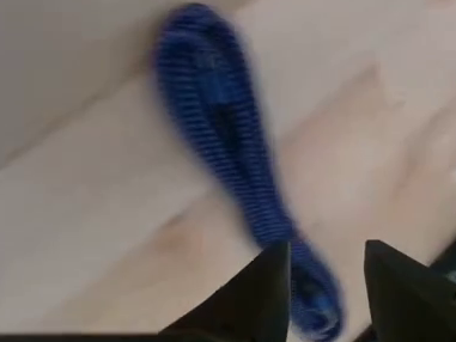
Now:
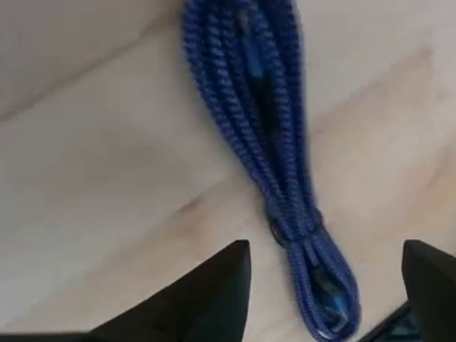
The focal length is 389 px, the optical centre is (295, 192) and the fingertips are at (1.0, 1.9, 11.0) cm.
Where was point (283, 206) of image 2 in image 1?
[256, 214]
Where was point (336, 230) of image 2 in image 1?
[316, 234]
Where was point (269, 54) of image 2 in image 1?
[229, 84]
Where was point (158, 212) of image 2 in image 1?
[146, 226]
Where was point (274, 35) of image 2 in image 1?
[232, 69]
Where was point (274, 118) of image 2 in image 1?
[242, 138]
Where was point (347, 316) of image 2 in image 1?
[334, 317]
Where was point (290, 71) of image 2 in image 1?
[248, 96]
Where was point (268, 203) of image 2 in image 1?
[246, 213]
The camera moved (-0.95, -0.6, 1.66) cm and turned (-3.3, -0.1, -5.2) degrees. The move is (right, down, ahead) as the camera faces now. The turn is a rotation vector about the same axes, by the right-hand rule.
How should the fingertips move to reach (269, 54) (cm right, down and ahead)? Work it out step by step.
Same point in image 1: (229, 84)
Lens distortion: small
With the camera's turn undone = (229, 84) rotated by (3.3, 0.1, 5.2) degrees = (240, 54)
Disparity in x = 240 - 269 = -29 px
Pixels from centre = 240 - 295 = -55 px
Depth = (focal length × move right - pixels from centre × move ahead) / disparity = (389 × (-0.95) - (-55) × 1.66) / (-29) = (-369.55 - (-91.3)) / (-29) = -278.25 / (-29) = 9.6 cm
Right of the camera = (x - centre x) × depth / focal length = (269 - 295) × 9.6 / 389 = -0.6 cm
Down from the camera = (y - centre y) × depth / focal length = (54 - 192) × 9.6 / 389 = -3.4 cm
Offset = (right, down, depth) - fingertips = (-0.6, -3.4, 9.6) - (1.0, 1.9, 11.0) = (-1.6, -5.3, -1.4) cm
Between the fingers? no
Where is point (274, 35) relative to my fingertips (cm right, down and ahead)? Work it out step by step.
Same point in image 1: (232, 69)
Lens distortion: small
With the camera's turn undone = (232, 69) rotated by (3.3, 0.1, 5.2) degrees = (244, 39)
Disparity in x = 244 - 274 = -30 px
Pixels from centre = 244 - 295 = -51 px
Depth = (focal length × move right - pixels from centre × move ahead) / disparity = (389 × (-0.95) - (-51) × 1.66) / (-30) = (-369.55 - (-84.66)) / (-30) = -284.89 / (-30) = 9.5 cm
Right of the camera = (x - centre x) × depth / focal length = (274 - 295) × 9.5 / 389 = -0.5 cm
Down from the camera = (y - centre y) × depth / focal length = (35 - 192) × 9.5 / 389 = -3.8 cm
Offset = (right, down, depth) - fingertips = (-0.5, -3.8, 9.5) - (1.0, 1.9, 11.0) = (-1.5, -5.7, -1.5) cm
Between the fingers? no
